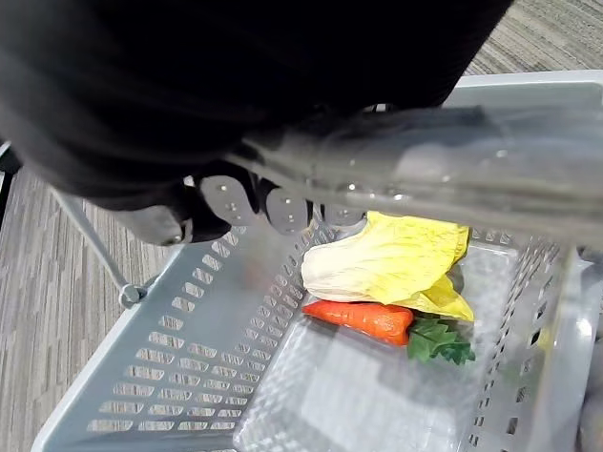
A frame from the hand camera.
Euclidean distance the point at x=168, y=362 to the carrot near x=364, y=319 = 0.187 m
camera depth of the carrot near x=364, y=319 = 0.297 m
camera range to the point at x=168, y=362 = 0.219 m
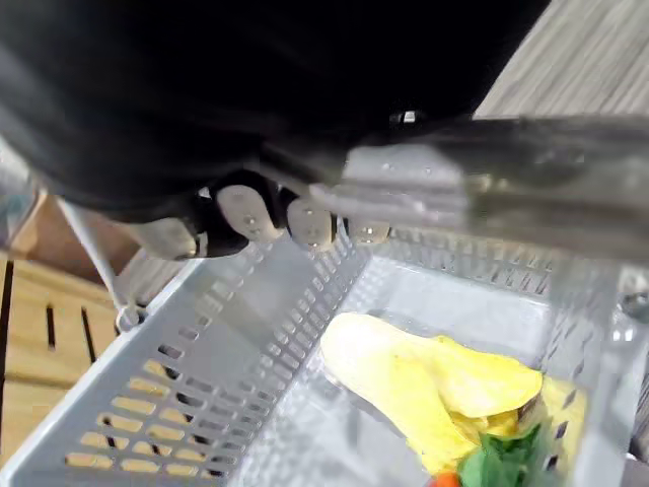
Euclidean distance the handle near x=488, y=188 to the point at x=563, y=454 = 0.109 m
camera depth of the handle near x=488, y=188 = 0.046 m
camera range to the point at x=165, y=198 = 0.070 m
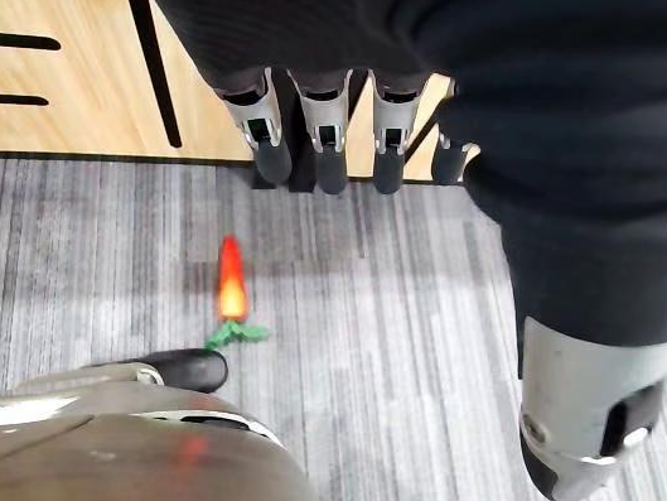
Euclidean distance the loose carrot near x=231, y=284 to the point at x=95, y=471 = 0.503 m
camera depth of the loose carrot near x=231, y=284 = 0.644 m
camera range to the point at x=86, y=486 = 0.138 m
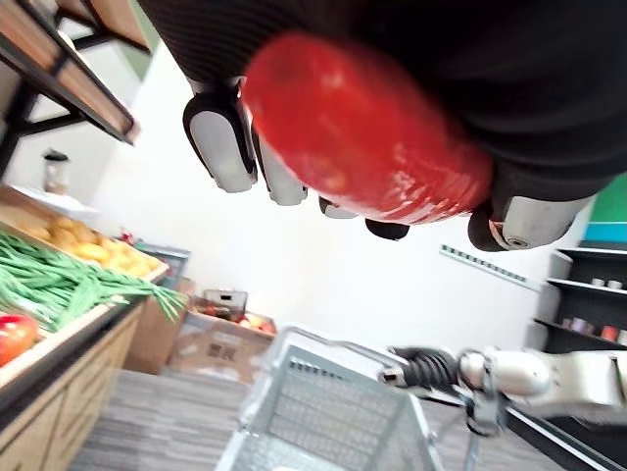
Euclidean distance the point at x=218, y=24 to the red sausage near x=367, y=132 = 0.040 m
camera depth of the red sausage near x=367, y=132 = 0.055 m
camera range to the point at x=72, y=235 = 0.899 m
